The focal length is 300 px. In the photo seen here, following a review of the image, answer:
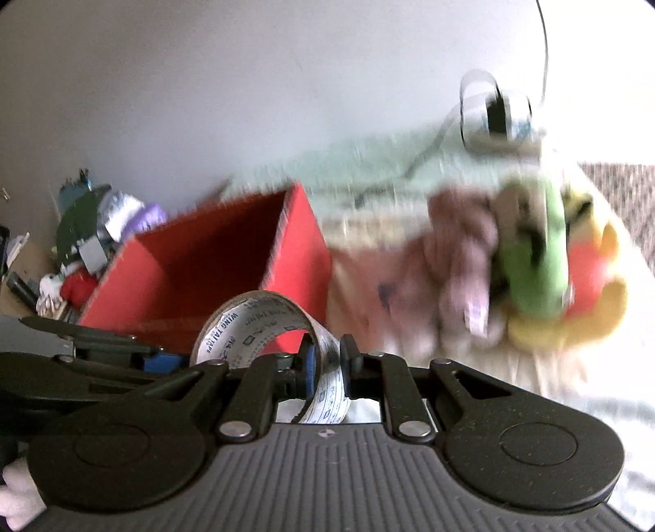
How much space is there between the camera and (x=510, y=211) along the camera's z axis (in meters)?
0.219

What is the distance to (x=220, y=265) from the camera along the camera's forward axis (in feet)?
1.557

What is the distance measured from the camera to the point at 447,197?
0.271 m

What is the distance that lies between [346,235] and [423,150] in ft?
0.909

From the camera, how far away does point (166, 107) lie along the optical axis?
67.2 centimetres

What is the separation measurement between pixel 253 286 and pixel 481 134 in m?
0.501

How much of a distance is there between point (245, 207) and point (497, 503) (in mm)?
396

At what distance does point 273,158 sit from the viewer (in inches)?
30.08

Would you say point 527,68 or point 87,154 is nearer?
point 527,68

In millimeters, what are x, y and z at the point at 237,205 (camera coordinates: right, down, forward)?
(-118, -79, 385)

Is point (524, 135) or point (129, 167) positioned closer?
point (524, 135)

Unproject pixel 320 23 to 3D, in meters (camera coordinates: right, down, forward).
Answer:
(-0.014, -0.509, 0.492)

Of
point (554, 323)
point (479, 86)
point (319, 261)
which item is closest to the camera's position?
point (554, 323)

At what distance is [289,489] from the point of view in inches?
1.61

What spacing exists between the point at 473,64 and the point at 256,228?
22.27 inches

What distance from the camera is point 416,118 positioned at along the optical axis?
24.69 inches

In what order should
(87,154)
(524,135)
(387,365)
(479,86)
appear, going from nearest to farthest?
(387,365)
(524,135)
(479,86)
(87,154)

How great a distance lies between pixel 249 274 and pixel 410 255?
0.884 feet

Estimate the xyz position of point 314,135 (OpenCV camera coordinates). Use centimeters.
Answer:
(-3.1, -31.9, 70.2)

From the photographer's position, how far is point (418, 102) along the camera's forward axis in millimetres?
596

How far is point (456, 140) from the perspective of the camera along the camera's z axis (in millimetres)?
561

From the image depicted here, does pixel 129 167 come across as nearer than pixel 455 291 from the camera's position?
No

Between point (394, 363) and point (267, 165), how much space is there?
75.4cm
